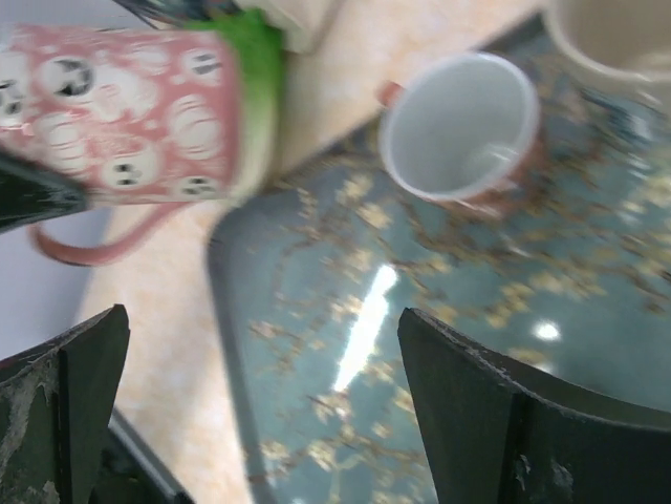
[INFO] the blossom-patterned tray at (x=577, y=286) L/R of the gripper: Right.
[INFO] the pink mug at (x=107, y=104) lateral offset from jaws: 2.7 in to the left.
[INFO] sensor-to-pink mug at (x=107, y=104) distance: 7.6 in.
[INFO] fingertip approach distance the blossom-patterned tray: 3.4 in.
